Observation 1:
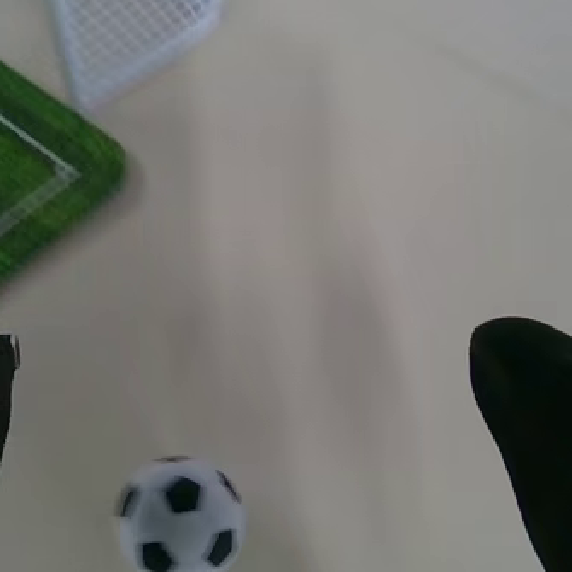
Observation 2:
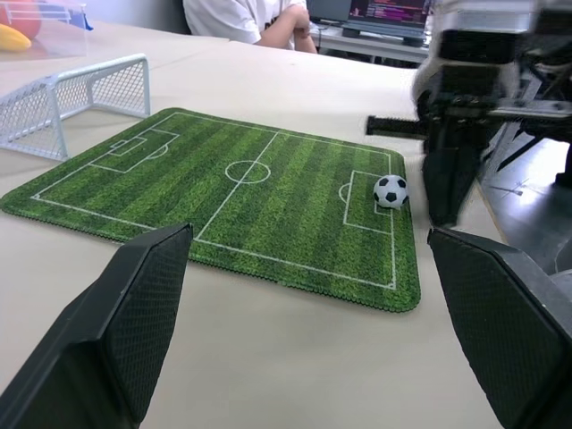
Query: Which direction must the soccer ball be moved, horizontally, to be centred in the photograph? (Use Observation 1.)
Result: Right.
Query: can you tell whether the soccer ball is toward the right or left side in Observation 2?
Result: Right.
